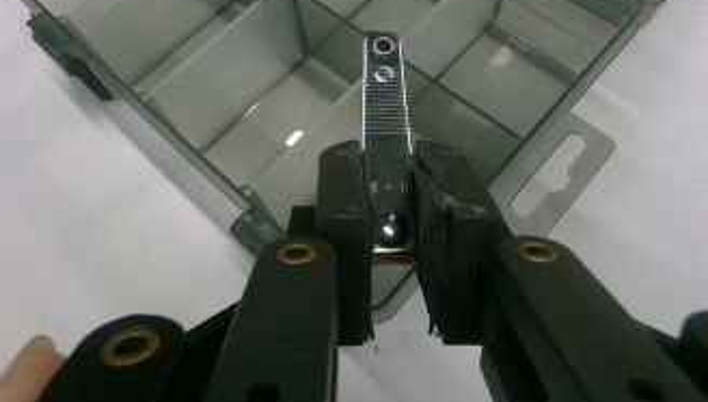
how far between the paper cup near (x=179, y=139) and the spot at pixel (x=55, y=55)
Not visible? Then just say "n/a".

n/a

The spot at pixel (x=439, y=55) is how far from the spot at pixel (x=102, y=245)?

about 14.3 centimetres

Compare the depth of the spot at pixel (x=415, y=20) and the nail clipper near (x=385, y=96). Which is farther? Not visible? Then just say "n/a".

the spot at pixel (x=415, y=20)

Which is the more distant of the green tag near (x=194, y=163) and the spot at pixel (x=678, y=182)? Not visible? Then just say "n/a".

n/a

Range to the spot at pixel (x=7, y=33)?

about 21.4 centimetres

